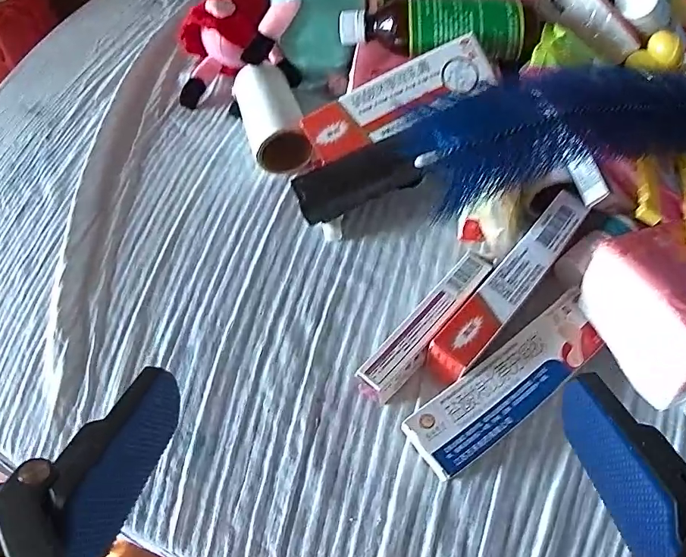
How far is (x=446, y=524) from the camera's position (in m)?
0.201

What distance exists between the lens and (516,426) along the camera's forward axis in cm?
21.1

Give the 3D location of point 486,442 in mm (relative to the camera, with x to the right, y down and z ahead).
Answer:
(68, 81, 209)

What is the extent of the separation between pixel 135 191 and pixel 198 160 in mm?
55

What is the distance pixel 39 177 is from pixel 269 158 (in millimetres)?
235

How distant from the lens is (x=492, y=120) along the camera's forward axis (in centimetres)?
22.1

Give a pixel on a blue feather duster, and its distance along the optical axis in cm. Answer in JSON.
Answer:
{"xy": [588, 114], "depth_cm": 21.6}

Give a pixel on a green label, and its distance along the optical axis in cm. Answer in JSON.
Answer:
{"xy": [444, 27], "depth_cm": 26.5}

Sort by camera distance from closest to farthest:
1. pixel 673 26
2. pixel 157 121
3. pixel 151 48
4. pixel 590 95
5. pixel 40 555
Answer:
pixel 40 555
pixel 590 95
pixel 673 26
pixel 157 121
pixel 151 48

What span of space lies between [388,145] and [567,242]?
0.118 m

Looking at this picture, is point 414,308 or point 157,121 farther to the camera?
point 157,121

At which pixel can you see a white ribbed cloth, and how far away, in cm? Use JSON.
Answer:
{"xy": [126, 258], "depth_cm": 29.8}

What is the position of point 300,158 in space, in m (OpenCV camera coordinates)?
(-0.029, -0.082, 0.311)

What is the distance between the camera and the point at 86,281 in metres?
0.289

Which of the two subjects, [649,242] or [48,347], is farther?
[48,347]

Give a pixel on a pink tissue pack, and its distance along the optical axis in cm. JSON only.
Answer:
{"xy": [679, 311], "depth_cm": 16.8}

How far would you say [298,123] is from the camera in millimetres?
293

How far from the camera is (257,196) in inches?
12.23

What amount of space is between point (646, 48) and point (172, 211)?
1.226 ft

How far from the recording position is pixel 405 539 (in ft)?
0.656

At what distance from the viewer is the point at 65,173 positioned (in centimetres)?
35.3
